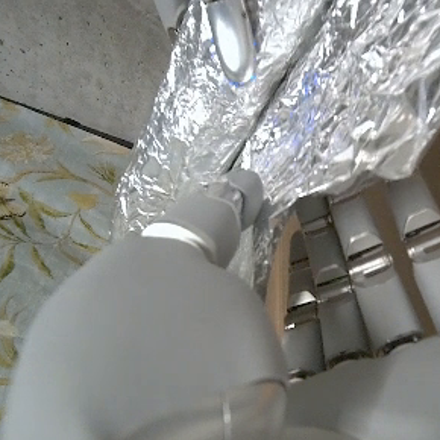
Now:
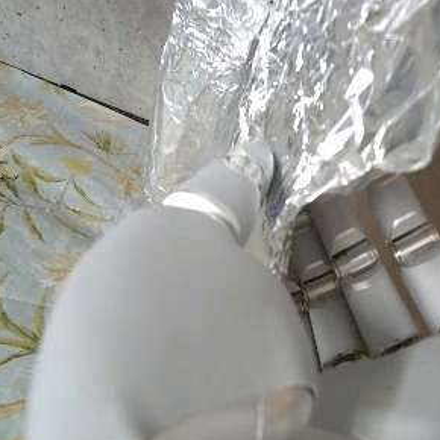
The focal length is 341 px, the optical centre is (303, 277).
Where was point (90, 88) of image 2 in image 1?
[92, 119]
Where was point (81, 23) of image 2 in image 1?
[84, 59]
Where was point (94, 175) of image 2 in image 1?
[100, 208]
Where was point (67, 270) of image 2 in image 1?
hidden
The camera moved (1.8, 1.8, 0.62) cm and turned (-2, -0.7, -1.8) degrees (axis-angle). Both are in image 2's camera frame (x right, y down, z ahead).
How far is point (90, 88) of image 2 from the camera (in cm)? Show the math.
In image 1: (92, 119)
Lens distortion: small, but non-square pixels can throw off triangulation
Estimated depth ≈ 75.6 cm
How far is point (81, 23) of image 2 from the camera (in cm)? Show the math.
In image 1: (84, 59)
Lens distortion: small, but non-square pixels can throw off triangulation
Estimated depth ≈ 67.9 cm
